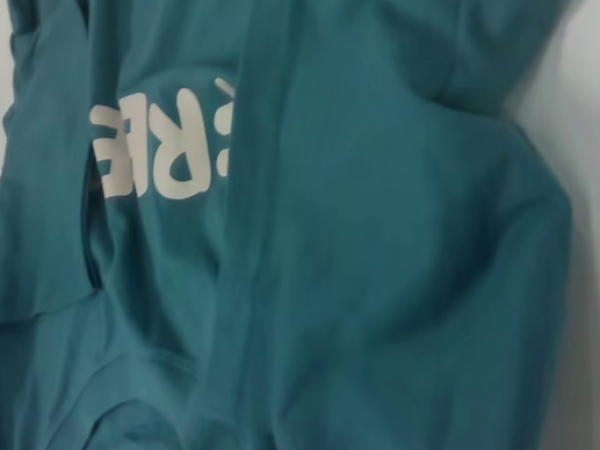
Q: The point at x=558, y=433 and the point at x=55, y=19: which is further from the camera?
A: the point at x=55, y=19
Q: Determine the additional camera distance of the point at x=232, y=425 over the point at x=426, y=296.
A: about 2.5 in
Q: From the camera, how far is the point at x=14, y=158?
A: about 18.7 in
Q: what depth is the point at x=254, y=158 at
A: about 11.2 in
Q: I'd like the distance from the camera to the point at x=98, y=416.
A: about 15.2 in
